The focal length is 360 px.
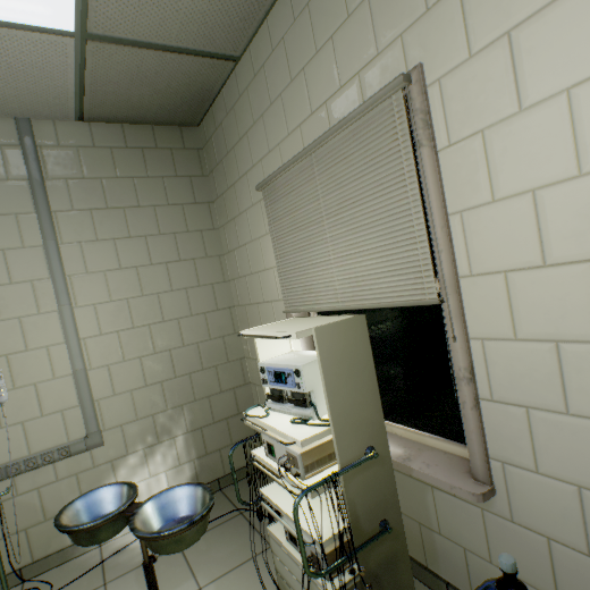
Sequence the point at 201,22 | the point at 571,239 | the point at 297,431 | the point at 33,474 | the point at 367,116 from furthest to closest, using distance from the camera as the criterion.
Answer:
the point at 33,474 → the point at 201,22 → the point at 367,116 → the point at 297,431 → the point at 571,239

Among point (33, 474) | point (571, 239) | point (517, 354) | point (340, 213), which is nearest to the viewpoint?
point (571, 239)

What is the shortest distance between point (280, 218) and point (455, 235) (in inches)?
48.2

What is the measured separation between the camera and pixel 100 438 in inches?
107

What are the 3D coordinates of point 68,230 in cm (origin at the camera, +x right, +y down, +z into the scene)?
(-177, -49, 275)

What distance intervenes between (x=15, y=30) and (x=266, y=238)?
1.79 meters

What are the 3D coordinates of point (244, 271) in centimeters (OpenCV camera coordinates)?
(-44, -19, 313)

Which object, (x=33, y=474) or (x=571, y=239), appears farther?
(x=33, y=474)

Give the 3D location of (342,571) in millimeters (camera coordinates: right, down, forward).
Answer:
(197, 1181, 1523)

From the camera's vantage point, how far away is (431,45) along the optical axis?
1.42m

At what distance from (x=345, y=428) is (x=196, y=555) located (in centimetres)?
177

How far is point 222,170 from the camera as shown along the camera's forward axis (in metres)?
3.12

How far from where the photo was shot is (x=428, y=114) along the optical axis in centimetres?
146

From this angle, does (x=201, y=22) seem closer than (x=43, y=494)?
Yes

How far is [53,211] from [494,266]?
116 inches

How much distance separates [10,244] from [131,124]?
137cm

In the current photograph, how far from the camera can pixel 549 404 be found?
129 cm

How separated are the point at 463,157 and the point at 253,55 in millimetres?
1729

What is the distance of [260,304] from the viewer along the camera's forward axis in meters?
2.99

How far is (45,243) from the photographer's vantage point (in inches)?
103

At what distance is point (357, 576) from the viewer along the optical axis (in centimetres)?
151

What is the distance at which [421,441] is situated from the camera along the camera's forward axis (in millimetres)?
1940

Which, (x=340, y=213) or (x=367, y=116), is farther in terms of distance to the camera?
(x=340, y=213)
